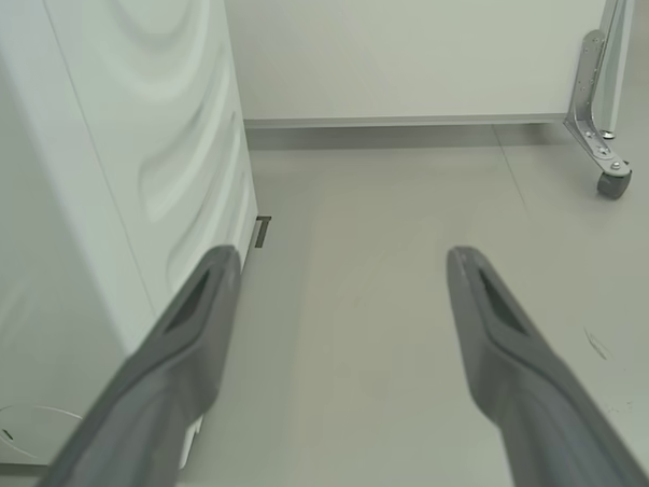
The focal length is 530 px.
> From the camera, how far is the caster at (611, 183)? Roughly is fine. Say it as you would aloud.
Eighty-four centimetres
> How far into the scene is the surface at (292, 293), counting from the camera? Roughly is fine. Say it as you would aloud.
Seventy-three centimetres
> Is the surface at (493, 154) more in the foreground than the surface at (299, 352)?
No
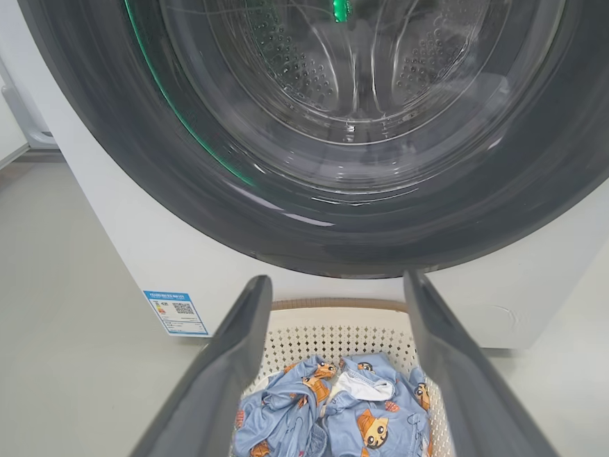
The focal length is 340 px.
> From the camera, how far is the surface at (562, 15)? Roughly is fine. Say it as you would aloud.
Twenty-three centimetres
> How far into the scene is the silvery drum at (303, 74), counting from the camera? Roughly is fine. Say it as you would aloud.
Thirty-three centimetres
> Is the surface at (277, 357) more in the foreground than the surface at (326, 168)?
No
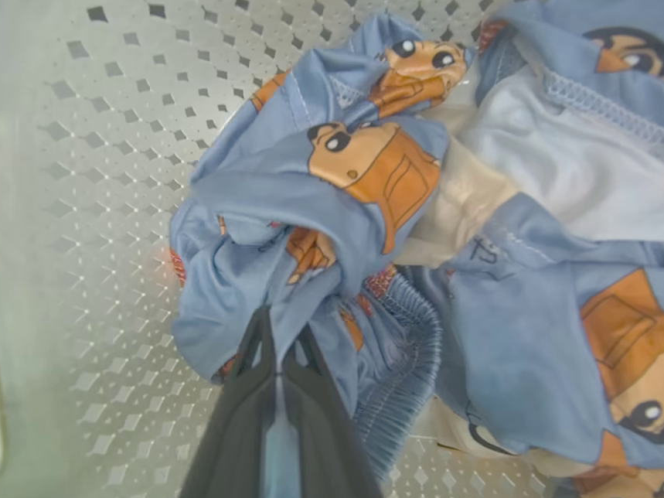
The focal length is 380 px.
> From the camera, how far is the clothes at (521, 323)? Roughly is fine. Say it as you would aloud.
Thirteen centimetres
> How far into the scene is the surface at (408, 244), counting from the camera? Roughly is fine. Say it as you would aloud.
Fourteen centimetres
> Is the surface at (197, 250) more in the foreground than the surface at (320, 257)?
No
